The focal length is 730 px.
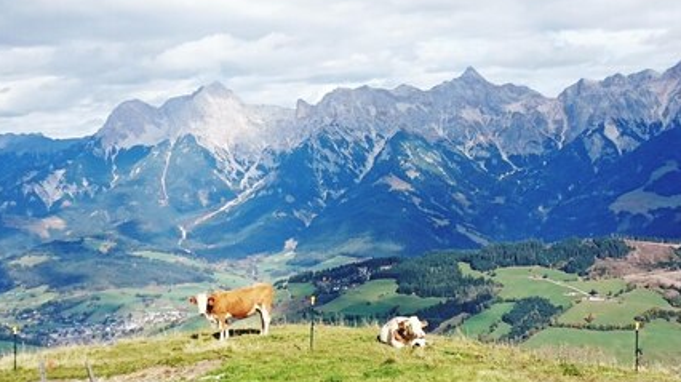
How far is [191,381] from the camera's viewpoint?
122 feet

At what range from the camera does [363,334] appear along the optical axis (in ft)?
164

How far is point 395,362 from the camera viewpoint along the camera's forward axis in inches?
1522

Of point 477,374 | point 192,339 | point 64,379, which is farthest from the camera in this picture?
point 192,339

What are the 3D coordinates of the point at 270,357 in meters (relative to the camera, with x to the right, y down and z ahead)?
(-3.84, 9.30, 40.96)

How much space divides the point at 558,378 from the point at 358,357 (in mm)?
10964

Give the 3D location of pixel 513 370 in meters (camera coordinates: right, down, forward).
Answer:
(8.95, 9.28, 37.17)

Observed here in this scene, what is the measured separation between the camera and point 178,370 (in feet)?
131

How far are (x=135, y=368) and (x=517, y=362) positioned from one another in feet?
69.1

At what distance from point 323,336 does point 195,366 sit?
10.8 meters

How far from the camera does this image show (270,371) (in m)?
37.4

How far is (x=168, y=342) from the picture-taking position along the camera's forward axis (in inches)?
1981

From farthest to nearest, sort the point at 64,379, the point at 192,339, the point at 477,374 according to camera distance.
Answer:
the point at 192,339, the point at 64,379, the point at 477,374

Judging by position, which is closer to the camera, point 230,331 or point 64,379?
point 64,379

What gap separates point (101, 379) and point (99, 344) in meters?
17.8

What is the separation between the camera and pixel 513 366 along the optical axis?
3822cm

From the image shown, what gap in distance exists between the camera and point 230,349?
43.6 meters

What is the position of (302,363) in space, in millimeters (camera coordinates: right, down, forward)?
(-1959, 9152, 38708)

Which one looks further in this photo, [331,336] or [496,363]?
[331,336]

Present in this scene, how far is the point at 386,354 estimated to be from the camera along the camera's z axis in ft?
137

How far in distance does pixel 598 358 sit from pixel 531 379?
1253 centimetres

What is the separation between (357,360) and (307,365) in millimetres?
3040

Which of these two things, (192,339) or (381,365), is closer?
(381,365)
